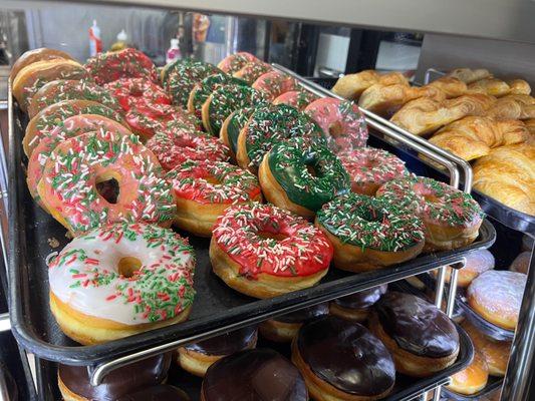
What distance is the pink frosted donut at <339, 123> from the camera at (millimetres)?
approx. 795 millimeters

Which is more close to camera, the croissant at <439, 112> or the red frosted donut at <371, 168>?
the red frosted donut

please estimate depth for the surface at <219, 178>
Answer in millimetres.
approx. 681 millimeters

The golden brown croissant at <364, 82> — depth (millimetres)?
approx. 970 millimeters

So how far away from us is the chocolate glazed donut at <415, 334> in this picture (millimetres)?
approx. 687 millimeters

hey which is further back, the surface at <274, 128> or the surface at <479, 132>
the surface at <479, 132>

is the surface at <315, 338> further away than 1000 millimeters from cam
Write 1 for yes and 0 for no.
0

